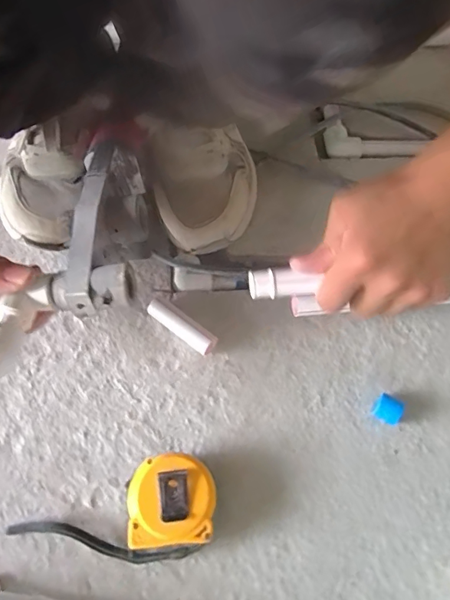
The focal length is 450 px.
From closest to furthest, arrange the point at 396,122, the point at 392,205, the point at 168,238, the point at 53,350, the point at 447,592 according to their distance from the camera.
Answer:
the point at 392,205
the point at 447,592
the point at 53,350
the point at 168,238
the point at 396,122

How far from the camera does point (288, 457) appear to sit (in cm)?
38.3

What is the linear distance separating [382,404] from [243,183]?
10.01 inches

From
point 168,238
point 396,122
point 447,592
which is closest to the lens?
point 447,592

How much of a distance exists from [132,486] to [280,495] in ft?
0.393

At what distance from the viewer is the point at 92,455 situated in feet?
1.247

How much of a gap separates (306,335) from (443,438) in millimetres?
149

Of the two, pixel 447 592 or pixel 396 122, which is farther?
pixel 396 122

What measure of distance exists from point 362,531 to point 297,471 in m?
0.066

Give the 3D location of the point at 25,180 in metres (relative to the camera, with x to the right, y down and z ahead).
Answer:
(-0.200, -0.119, 0.450)

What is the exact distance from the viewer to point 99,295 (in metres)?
0.333

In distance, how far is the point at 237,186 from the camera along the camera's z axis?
0.461 metres

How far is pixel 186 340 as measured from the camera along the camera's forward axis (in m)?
0.417

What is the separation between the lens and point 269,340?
43.3 centimetres

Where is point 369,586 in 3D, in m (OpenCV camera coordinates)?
(0.109, 0.216, 0.342)

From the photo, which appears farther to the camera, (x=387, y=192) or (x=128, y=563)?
(x=128, y=563)

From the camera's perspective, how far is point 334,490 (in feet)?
1.222

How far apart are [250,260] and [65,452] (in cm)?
25.3

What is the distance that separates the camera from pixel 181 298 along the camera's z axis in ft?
1.488

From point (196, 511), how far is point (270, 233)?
28.8 centimetres

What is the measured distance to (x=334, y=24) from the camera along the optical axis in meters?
0.126

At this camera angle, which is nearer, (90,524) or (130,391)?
(90,524)

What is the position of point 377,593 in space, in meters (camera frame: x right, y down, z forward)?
(0.114, 0.220, 0.340)
